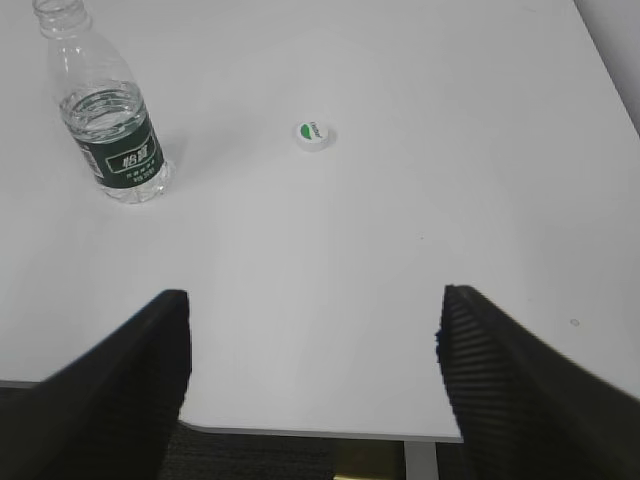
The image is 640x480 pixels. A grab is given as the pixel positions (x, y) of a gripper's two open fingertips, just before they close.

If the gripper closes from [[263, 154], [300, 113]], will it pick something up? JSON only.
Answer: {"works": false, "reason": "misses"}

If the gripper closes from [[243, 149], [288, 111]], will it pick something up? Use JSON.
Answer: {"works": false, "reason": "misses"}

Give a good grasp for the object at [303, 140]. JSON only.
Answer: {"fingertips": [[284, 139], [339, 139]]}

